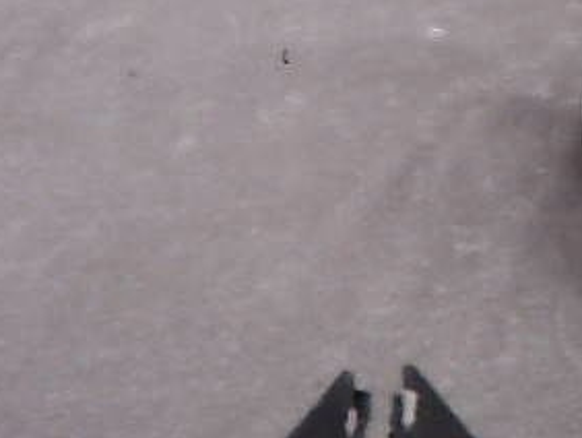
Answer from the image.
Depth check: which is nearer the camera, the spot at (x=199, y=166) or the spot at (x=137, y=17)? -> The spot at (x=199, y=166) is nearer.
distance from camera to the spot at (x=568, y=304)? -> Approximately 297 millimetres.
Determine the additional camera distance of the spot at (x=190, y=11) over the spot at (x=275, y=275). -> Approximately 201 millimetres.
